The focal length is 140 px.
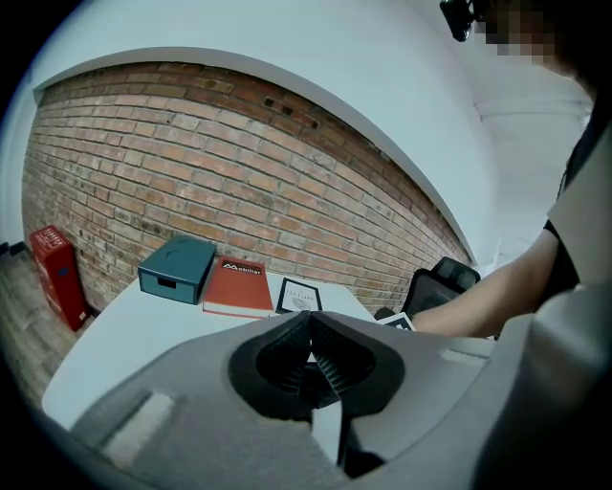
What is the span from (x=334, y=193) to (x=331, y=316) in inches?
22.31

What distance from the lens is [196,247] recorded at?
40.3cm

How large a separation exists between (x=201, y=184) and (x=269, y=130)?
31.1 cm

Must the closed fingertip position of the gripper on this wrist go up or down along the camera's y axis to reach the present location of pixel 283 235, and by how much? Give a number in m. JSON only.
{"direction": "up", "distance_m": 0.083}

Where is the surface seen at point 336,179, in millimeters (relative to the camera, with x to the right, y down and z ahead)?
(120, -268, 570)

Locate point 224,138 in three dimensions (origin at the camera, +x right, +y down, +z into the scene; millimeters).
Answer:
(-293, -370, 400)

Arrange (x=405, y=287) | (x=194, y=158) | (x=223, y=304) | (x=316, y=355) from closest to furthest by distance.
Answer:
(x=316, y=355), (x=223, y=304), (x=194, y=158), (x=405, y=287)

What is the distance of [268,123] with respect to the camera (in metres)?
0.428

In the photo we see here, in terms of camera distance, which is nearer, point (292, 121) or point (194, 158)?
point (194, 158)

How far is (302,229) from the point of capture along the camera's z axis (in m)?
0.594

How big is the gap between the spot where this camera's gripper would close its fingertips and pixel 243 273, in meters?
0.402

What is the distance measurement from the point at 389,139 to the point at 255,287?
2.331 feet

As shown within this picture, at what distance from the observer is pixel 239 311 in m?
0.311

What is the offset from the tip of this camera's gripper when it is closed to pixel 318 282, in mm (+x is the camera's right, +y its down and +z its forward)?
(48, 141, 578)

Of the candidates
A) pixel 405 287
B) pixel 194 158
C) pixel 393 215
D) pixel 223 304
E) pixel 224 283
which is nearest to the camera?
pixel 223 304

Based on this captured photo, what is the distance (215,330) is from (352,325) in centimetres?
31.1

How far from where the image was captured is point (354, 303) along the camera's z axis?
1.994ft

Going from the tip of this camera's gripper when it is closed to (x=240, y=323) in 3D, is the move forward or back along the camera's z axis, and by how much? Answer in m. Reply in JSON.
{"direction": "forward", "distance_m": 0.186}

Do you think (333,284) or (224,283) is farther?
(333,284)

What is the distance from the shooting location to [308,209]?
574mm

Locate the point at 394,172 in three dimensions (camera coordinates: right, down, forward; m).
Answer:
(0.456, -0.369, 0.645)

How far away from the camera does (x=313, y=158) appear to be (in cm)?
51.6

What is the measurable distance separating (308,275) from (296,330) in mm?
599

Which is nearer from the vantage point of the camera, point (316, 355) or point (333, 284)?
point (316, 355)

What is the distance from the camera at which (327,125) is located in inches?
19.19

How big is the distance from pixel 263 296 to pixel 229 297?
97 mm

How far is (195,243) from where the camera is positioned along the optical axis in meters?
0.424
